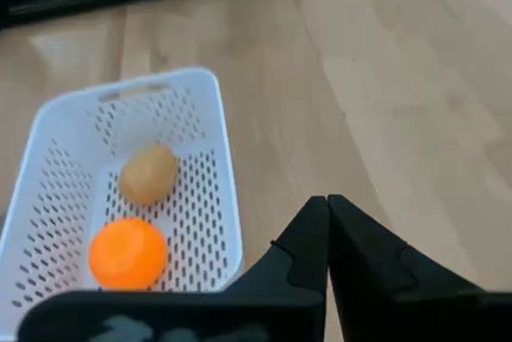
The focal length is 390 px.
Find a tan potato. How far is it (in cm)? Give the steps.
Location: (149, 172)
Endpoints: (122, 194), (175, 159)
Size in pixels = sqrt((175 - 122)^2 + (194 - 159)^2) = 64 px
Actual size ≈ 5.1 cm
Depth = focal length * actual size / size in pixels = 390 * 5.1 / 64 = 31.1 cm
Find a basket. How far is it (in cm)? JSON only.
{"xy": [101, 120], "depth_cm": 34.0}
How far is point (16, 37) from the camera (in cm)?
52.8
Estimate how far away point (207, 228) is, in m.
0.32
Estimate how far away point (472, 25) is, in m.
0.46
